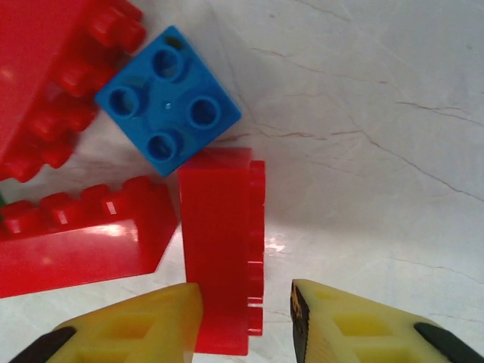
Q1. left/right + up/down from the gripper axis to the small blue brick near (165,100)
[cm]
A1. left: 2.2 centimeters, up: 5.6 centimeters

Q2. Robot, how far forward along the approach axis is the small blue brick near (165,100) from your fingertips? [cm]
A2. 1.8 centimeters

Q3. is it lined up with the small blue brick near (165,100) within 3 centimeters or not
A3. no

